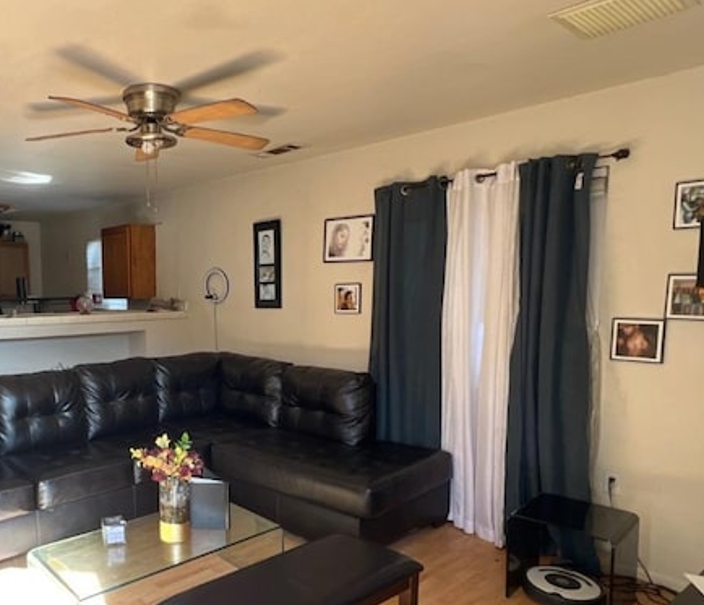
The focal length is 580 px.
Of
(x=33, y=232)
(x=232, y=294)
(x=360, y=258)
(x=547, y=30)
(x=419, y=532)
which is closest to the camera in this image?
(x=547, y=30)

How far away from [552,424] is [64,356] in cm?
443

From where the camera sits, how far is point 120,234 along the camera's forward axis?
19.4 feet

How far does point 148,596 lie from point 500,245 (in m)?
2.62

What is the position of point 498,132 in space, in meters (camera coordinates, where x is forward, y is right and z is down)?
(3.52, 0.82, -0.96)

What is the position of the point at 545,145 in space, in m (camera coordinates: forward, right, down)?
(3.34, 1.03, -0.84)

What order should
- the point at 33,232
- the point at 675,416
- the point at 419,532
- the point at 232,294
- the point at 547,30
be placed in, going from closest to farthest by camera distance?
the point at 547,30 < the point at 675,416 < the point at 419,532 < the point at 232,294 < the point at 33,232

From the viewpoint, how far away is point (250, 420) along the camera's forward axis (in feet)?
13.8

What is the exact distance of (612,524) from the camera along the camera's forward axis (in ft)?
8.76

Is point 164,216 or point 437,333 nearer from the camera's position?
point 437,333

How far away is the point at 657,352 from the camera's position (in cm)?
294

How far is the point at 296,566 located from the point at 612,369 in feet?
6.41

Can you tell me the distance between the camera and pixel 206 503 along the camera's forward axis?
2.50 meters

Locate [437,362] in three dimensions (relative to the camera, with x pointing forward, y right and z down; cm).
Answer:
(365, 52, 38)

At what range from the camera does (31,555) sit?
218 cm

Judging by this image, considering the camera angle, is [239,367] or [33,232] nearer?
[239,367]

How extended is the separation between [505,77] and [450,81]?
247 mm

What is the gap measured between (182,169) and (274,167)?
0.77 metres

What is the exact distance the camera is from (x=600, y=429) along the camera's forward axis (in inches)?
122

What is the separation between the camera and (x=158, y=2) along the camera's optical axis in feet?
6.45

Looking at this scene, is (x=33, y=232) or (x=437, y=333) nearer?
(x=437, y=333)

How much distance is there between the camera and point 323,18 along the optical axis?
217 centimetres

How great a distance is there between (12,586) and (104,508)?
60cm
